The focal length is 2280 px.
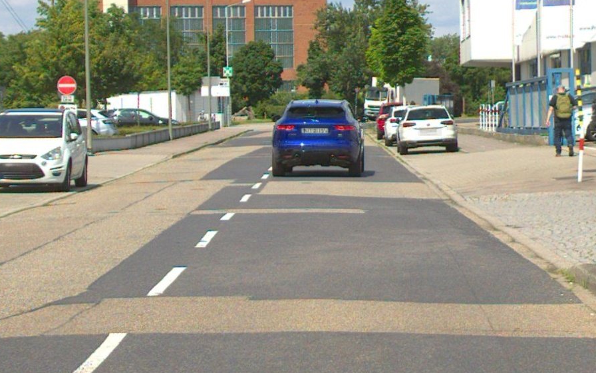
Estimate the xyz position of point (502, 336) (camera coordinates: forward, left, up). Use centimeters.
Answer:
(1614, -145, -105)

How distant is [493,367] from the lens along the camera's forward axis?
14.1 meters

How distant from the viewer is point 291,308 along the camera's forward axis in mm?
18116

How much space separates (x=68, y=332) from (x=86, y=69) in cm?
6313

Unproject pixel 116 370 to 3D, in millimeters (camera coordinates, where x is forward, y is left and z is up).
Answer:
(13968, 1108, -1116)

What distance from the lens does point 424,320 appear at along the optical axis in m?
17.3

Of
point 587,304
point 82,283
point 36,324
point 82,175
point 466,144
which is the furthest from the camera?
point 466,144

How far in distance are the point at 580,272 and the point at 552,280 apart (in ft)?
3.25

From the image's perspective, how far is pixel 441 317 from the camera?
17.8 meters

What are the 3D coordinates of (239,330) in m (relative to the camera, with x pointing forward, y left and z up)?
(16.61, 0.42, -1.03)

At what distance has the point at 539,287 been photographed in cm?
2050

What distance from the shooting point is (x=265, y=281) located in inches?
830

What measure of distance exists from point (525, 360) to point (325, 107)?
110 feet

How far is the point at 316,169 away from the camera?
48418 millimetres

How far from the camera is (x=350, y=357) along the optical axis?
14562mm

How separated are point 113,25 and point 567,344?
6524cm

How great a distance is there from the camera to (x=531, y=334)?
640 inches

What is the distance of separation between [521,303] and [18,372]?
5.59 metres

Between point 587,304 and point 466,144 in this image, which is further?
point 466,144

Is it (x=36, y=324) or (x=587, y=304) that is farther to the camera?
(x=587, y=304)

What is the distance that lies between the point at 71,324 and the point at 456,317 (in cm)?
298

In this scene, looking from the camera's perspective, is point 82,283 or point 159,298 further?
point 82,283

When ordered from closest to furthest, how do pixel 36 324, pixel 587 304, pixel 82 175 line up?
pixel 36 324
pixel 587 304
pixel 82 175
